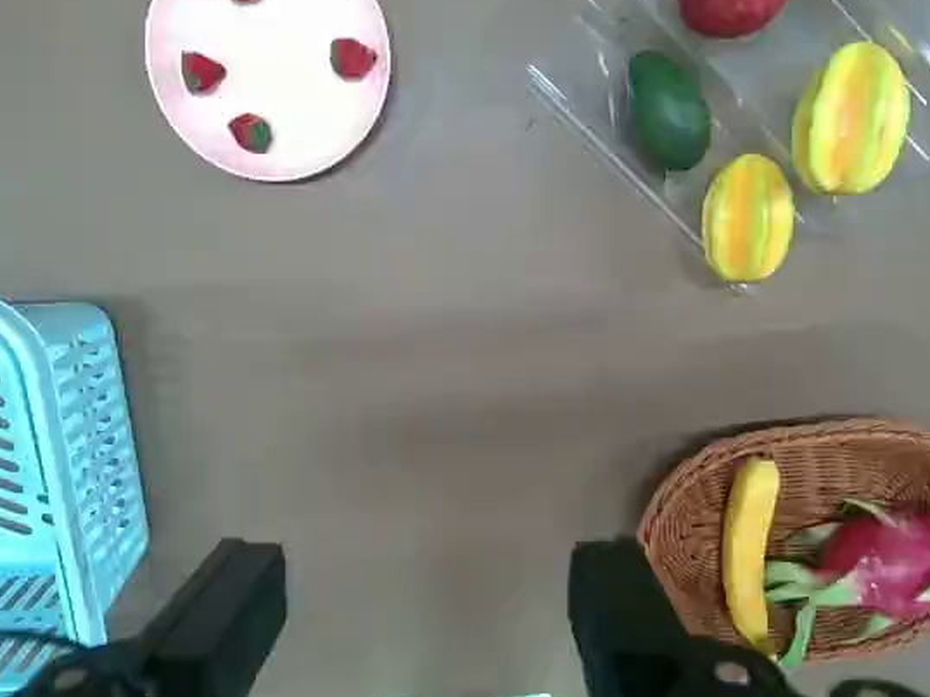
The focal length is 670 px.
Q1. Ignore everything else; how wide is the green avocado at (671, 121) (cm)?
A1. 5.8 centimetres

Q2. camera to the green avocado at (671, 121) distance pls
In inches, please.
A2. 20.1 inches

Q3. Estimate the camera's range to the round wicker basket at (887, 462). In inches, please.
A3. 26.0 inches

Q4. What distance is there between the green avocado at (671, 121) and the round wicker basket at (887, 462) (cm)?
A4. 41.6 centimetres

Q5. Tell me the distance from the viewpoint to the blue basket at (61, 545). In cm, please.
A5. 46.0 centimetres

